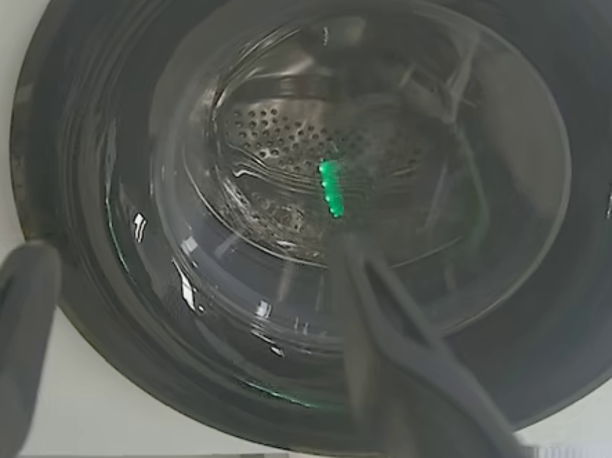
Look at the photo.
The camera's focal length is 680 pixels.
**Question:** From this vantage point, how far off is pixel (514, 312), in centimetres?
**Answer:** 54.4 cm or so.

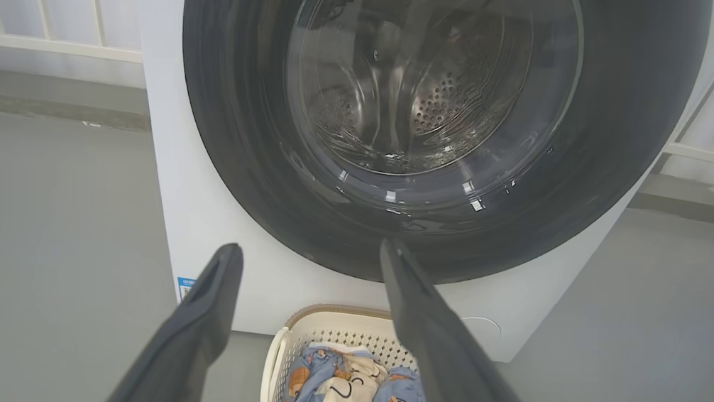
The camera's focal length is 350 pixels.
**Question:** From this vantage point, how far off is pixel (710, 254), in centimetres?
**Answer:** 115.5 cm or so.

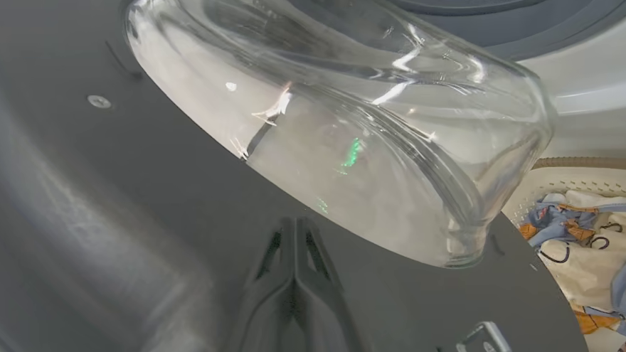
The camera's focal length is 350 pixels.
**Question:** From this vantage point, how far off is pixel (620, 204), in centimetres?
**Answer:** 42.6 cm or so.

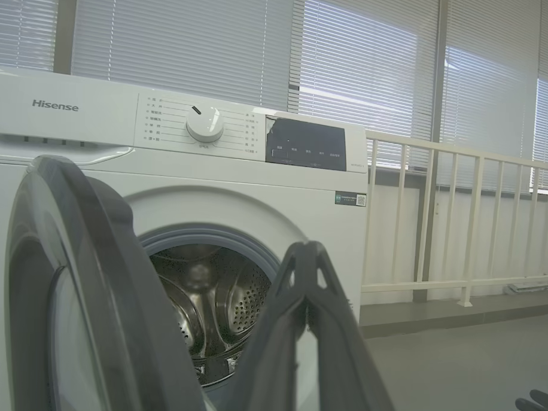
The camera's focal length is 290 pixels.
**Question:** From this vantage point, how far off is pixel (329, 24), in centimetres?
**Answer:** 137.2 cm or so.

